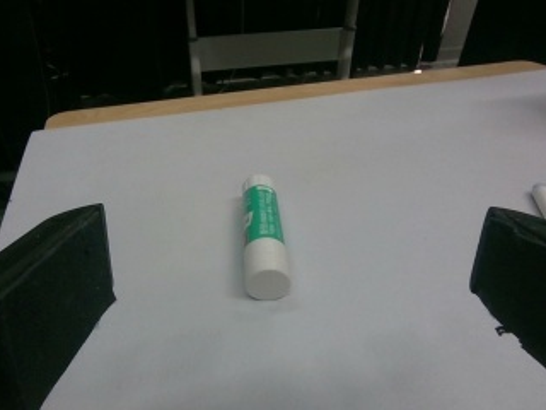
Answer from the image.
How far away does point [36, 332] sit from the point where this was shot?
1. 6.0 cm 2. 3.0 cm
1

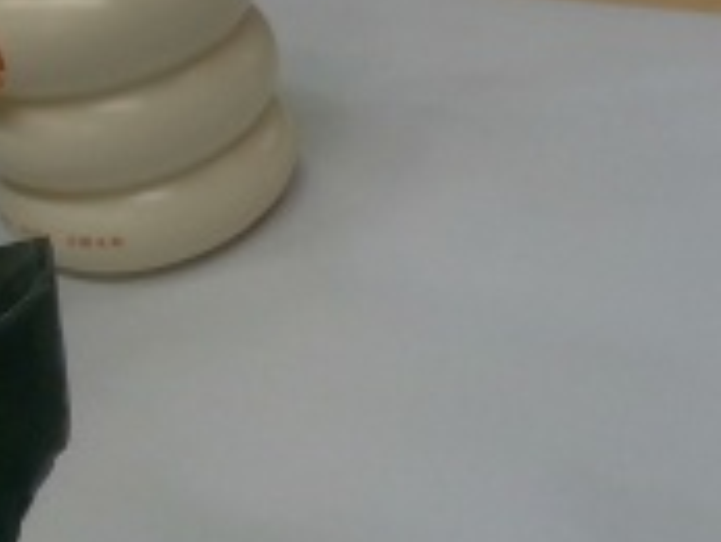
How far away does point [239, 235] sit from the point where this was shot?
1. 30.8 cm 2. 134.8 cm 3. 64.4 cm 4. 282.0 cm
1

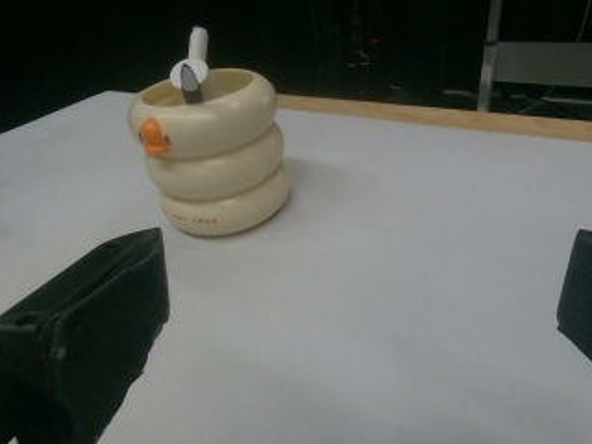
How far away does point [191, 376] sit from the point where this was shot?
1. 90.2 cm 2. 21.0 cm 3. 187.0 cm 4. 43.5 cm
2

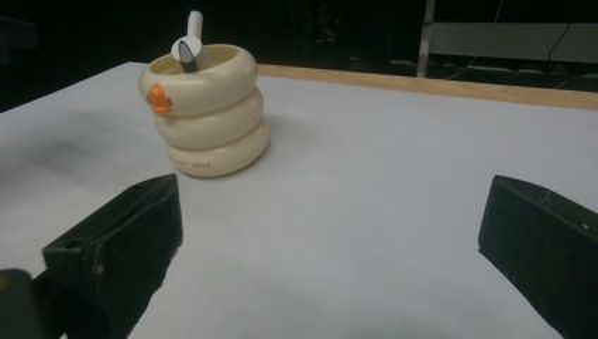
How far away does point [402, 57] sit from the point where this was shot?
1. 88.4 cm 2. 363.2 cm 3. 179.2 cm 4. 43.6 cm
3

